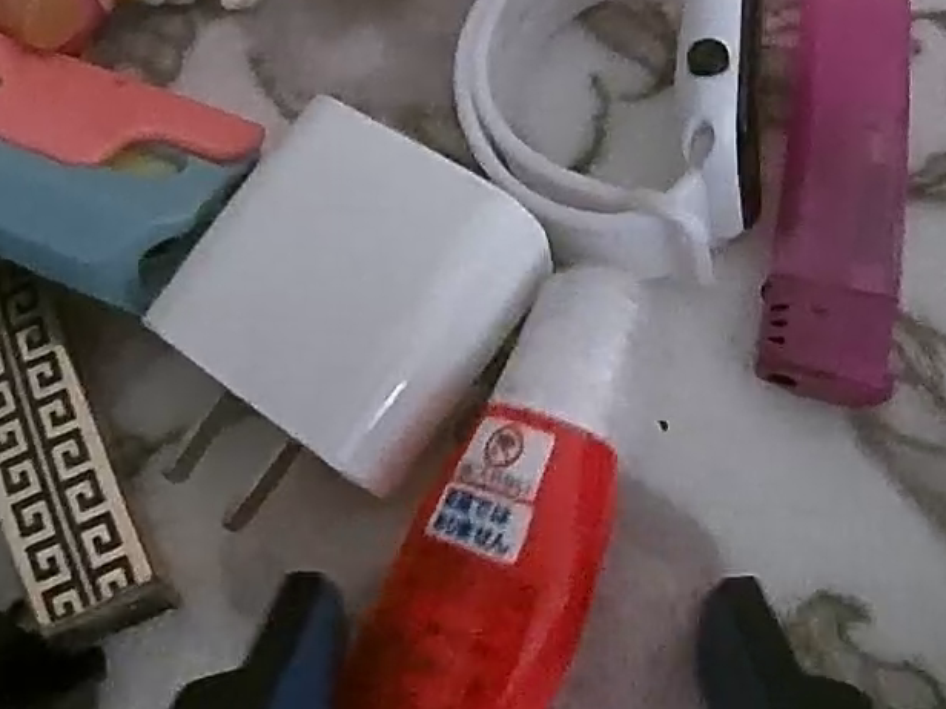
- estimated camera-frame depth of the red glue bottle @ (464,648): 112 millimetres
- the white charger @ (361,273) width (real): 44 millimetres
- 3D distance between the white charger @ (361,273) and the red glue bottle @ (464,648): 50 millimetres
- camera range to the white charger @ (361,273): 124 millimetres
